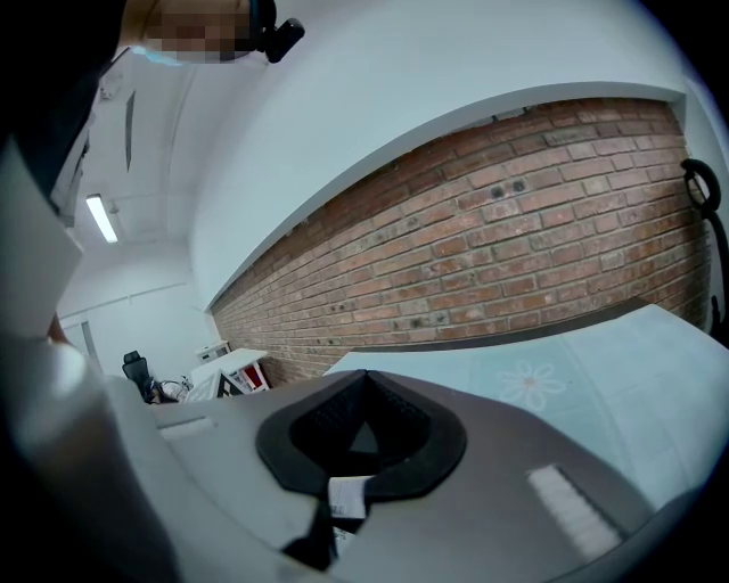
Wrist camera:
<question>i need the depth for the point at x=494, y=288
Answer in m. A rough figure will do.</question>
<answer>0.46 m</answer>
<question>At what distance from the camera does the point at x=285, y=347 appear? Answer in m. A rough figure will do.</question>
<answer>1.22 m</answer>
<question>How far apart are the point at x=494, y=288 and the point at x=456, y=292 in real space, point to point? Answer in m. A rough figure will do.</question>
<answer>0.12 m</answer>
